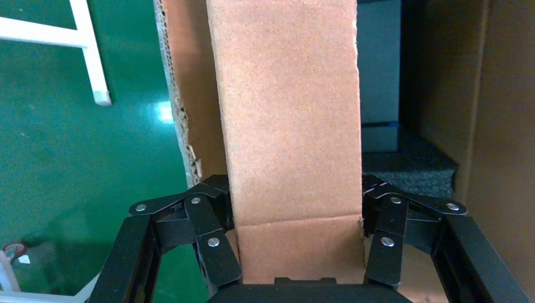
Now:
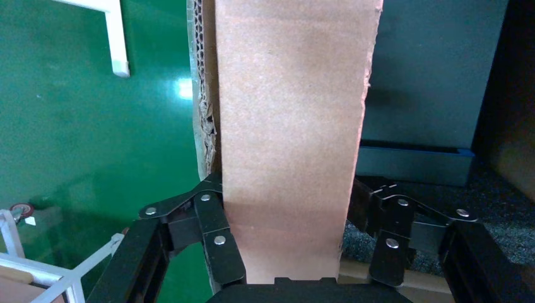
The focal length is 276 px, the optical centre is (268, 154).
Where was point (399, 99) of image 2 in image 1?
hidden
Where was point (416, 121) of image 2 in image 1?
hidden
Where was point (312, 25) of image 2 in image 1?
moved
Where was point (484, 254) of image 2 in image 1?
on the gripper
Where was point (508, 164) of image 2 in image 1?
[428, 129]
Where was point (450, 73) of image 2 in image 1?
[371, 64]
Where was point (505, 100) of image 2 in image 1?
[418, 81]
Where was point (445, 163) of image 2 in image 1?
[379, 134]
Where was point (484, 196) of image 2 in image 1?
[410, 155]
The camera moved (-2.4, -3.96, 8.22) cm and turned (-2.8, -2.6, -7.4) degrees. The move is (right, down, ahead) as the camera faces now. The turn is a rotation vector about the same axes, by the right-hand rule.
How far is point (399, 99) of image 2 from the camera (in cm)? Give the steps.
In image 1: hidden, so can't triangulate
Estimated depth ≈ 36.1 cm
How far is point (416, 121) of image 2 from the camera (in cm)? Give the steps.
In image 1: hidden, so can't triangulate
Estimated depth ≈ 36.5 cm
